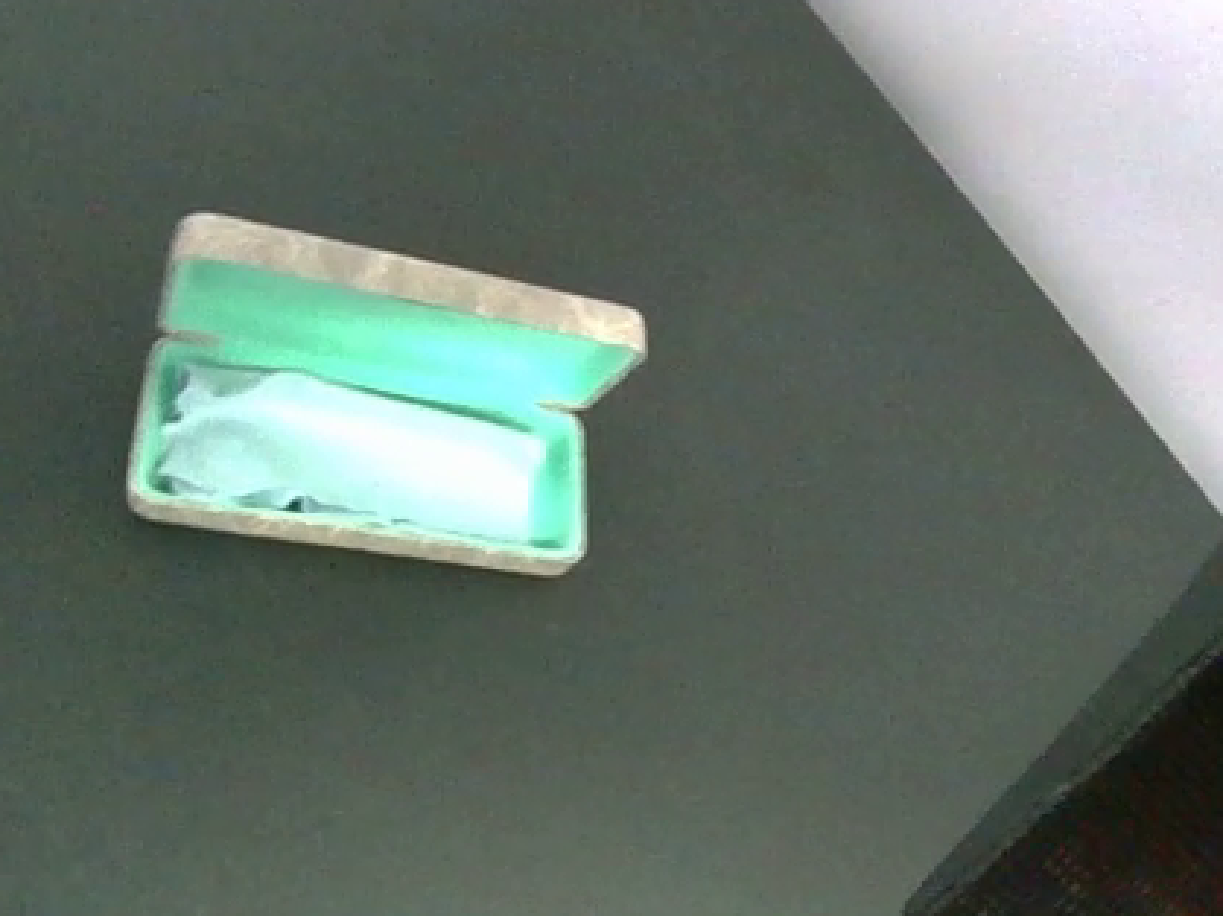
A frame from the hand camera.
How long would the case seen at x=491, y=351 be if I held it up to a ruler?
Approx. 16.0 cm
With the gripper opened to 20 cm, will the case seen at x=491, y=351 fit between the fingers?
Yes
